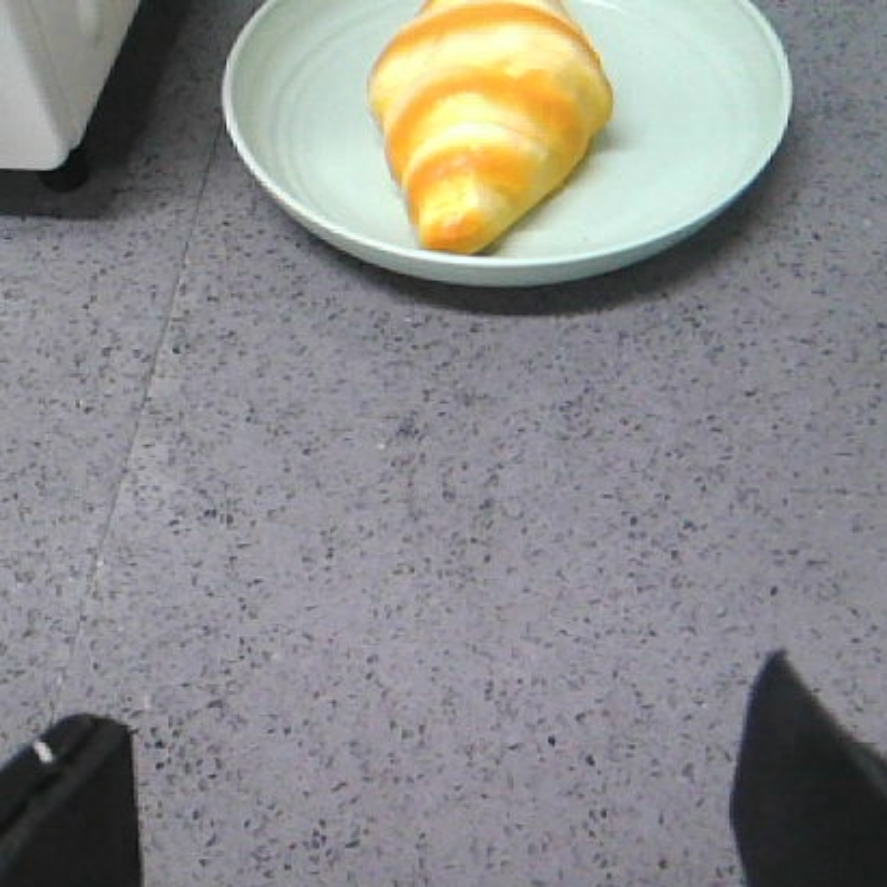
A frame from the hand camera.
jaw tip to the pale green plate at pixel 696,65 distance: 35.8 centimetres.
finger alignment to the bread at pixel 488,96: 2.1 centimetres to the right and 7.0 centimetres up.
forward distance from the fingertips along the tool axis to the bread at pixel 488,96: 26.7 centimetres.
